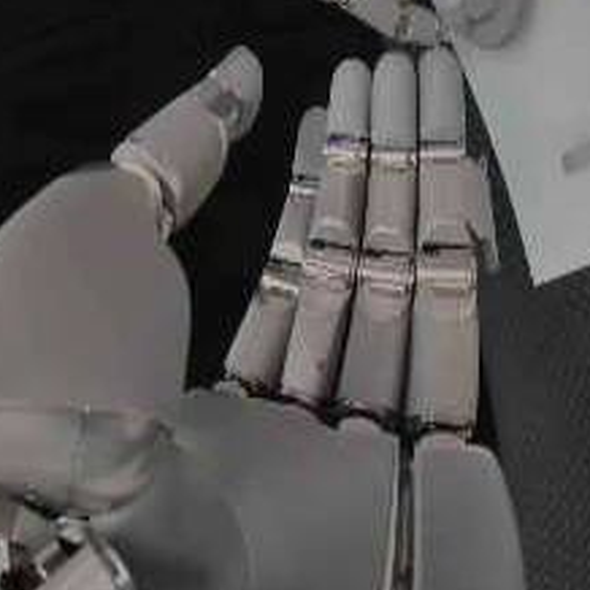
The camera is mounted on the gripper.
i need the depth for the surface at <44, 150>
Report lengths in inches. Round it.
28

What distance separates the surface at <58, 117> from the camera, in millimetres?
726

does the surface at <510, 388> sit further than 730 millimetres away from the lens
no

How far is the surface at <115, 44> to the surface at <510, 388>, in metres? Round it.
1.01

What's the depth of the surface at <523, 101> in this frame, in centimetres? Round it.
23

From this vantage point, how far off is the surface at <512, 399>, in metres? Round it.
0.32

